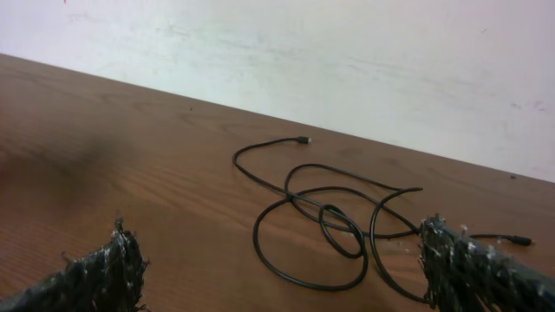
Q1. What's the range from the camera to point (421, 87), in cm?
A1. 54 cm.

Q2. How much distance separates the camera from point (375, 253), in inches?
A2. 11 in.

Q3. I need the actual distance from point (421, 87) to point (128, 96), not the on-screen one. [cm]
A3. 62 cm.

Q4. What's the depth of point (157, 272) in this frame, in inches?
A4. 11 in.

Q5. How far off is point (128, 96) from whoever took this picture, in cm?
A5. 63 cm.

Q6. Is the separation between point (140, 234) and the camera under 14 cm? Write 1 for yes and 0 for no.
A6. 0

